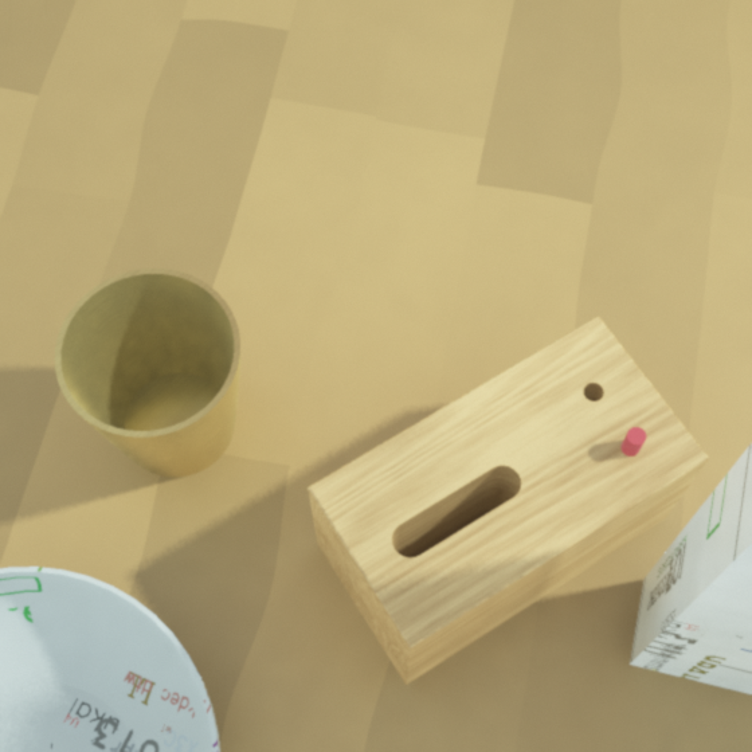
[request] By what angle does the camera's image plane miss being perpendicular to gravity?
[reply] Approx. 23 degrees.
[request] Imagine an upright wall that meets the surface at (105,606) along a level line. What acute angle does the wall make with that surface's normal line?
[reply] Approx. 68 degrees.
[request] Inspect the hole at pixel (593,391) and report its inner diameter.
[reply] Approx. 0.6cm.
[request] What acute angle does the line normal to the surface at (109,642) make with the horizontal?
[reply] Approx. 49 degrees.
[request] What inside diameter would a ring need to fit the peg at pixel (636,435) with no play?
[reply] Approx. 0.6cm.
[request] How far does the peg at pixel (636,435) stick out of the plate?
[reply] Approx. 1.0cm.
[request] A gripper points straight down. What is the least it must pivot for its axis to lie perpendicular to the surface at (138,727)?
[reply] Approx. 29 degrees.
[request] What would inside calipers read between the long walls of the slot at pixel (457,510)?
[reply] Approx. 1.1cm.
